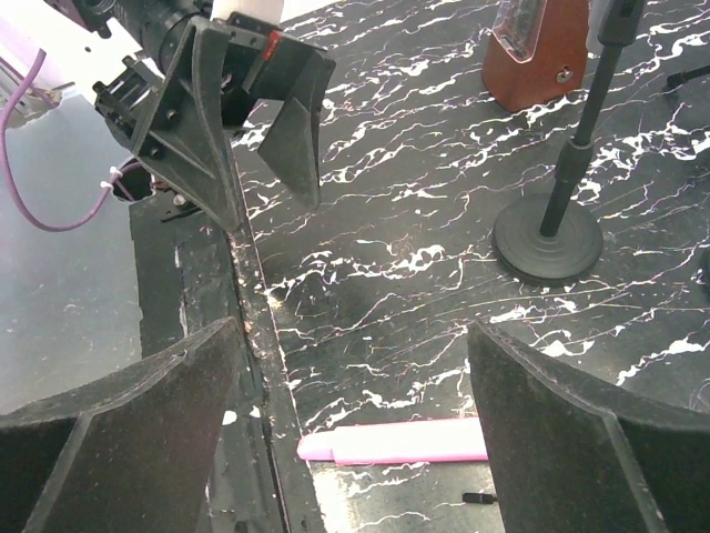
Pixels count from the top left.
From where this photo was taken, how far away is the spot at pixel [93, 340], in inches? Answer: 20.0 in.
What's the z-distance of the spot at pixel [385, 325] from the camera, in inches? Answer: 17.7 in.
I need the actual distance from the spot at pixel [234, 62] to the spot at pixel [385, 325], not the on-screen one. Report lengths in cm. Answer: 27.6 cm.
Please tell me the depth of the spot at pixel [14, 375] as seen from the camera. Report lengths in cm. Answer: 50.4 cm.
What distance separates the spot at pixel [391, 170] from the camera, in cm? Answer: 54.9 cm.
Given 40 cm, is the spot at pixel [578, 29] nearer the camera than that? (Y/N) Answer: N.
